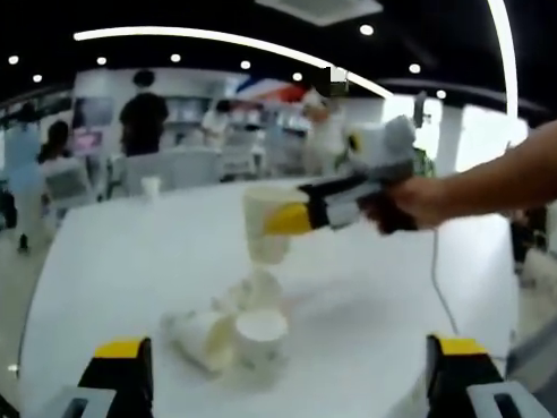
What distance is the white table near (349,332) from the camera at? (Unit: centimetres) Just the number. 33.3
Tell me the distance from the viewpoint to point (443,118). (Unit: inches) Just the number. 179.4
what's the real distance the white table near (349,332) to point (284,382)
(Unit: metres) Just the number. 0.142
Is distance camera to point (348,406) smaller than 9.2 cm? No
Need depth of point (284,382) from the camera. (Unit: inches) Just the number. 9.4
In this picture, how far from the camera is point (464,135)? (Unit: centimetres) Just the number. 420.8
